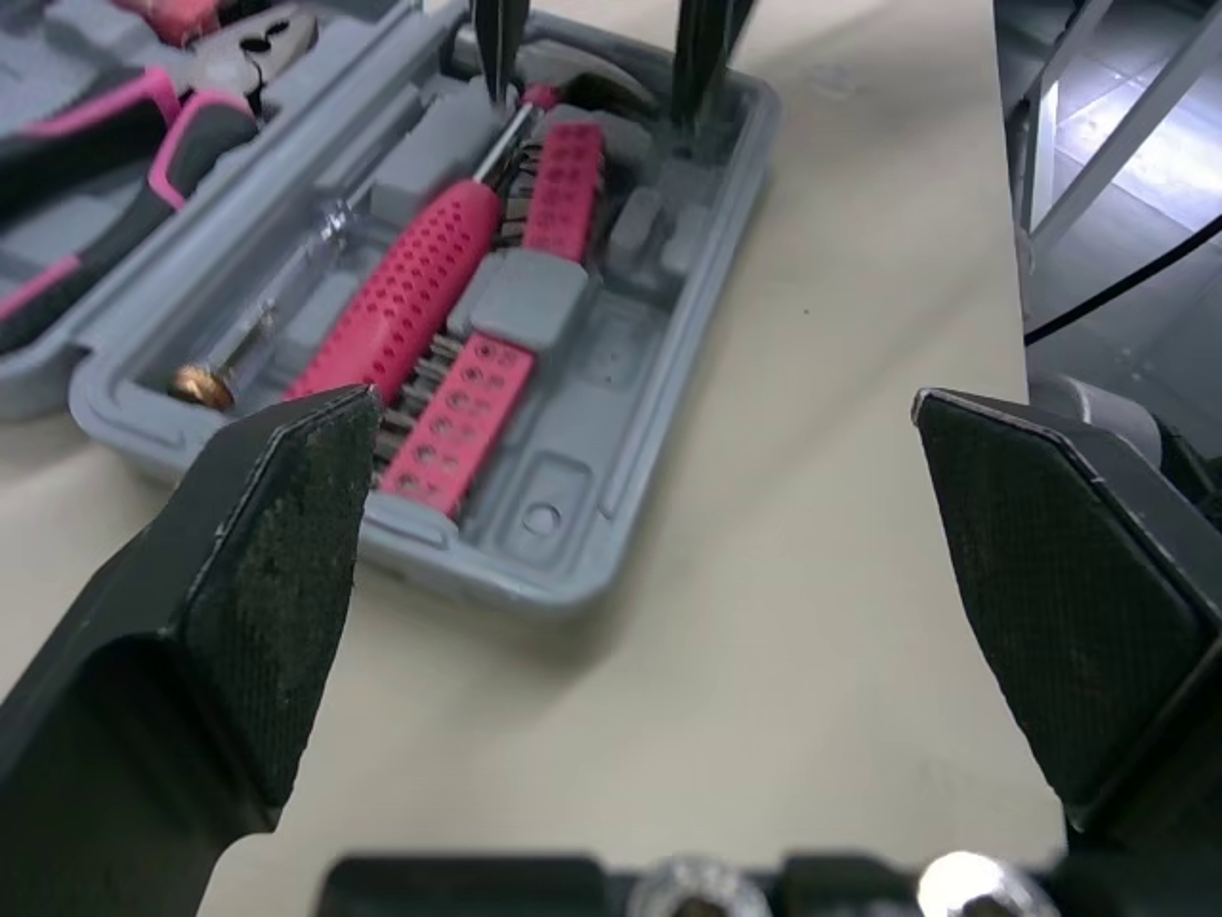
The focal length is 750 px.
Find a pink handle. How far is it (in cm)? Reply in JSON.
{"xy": [384, 333], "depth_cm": 16.4}
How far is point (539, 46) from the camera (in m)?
0.23
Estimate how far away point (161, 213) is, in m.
0.18
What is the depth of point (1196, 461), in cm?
23.0
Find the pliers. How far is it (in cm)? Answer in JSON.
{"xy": [188, 115], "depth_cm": 19.8}
